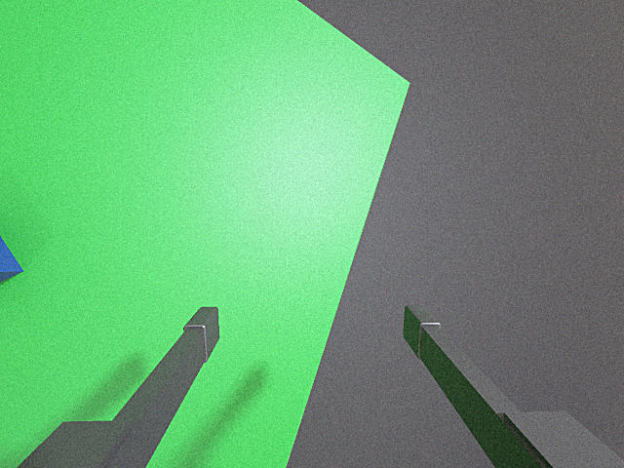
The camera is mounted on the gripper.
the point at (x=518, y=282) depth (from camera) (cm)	149.1
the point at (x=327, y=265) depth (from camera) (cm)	28.1
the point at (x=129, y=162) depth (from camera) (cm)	22.6
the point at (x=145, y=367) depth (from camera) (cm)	21.7
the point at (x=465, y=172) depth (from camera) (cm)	142.8
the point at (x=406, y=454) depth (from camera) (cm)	114.2
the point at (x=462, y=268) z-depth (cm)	135.5
